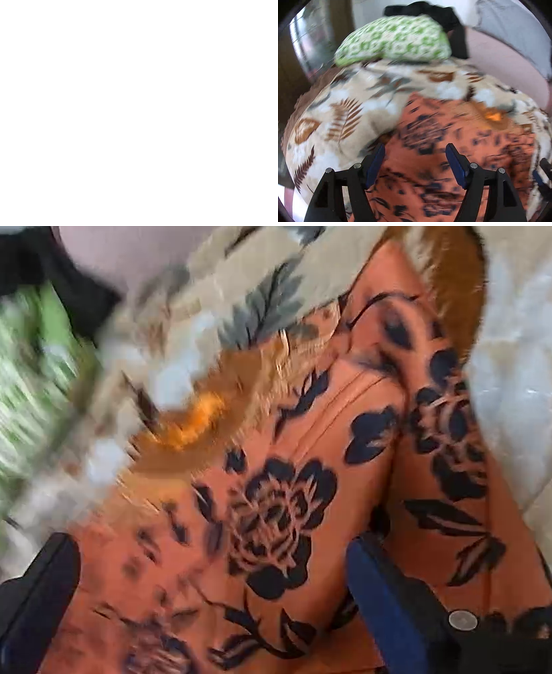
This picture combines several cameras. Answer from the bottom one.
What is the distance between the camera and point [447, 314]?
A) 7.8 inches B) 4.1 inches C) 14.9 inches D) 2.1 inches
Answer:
A
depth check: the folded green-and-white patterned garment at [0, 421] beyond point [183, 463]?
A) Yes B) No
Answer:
A
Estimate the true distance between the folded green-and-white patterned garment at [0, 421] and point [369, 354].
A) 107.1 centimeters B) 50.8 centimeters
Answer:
B
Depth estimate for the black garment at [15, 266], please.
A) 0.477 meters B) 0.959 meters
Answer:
A
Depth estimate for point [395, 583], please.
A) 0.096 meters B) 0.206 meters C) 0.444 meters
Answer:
A
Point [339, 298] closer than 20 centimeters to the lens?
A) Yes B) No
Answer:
B
